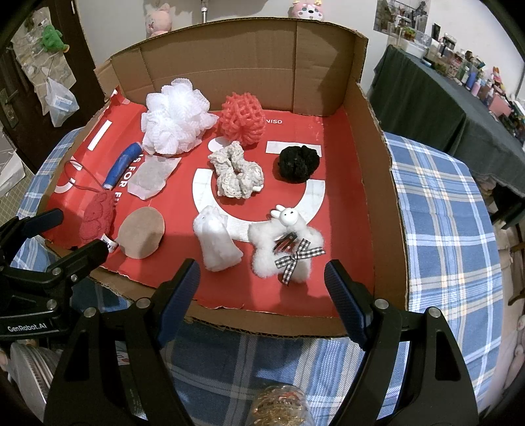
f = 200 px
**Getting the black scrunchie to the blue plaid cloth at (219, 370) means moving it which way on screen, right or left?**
left

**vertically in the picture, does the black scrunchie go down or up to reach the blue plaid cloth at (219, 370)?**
down

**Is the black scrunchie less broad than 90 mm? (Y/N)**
Y.

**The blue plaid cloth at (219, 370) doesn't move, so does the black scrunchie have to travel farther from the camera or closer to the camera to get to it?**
closer

